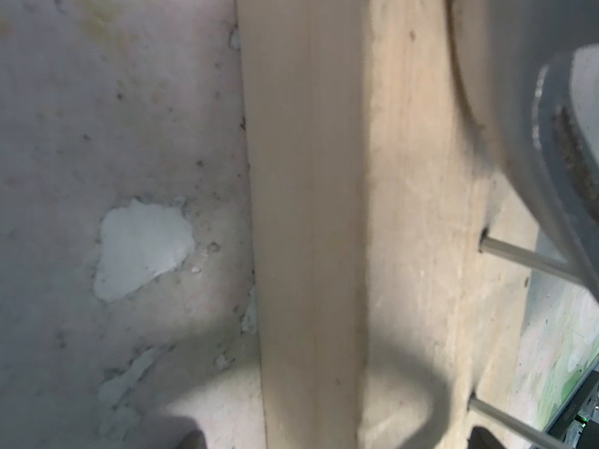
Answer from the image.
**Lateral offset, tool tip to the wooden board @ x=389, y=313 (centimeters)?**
Just about 1.1 centimetres to the right.

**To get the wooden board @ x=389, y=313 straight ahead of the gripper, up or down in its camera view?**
Shift up.

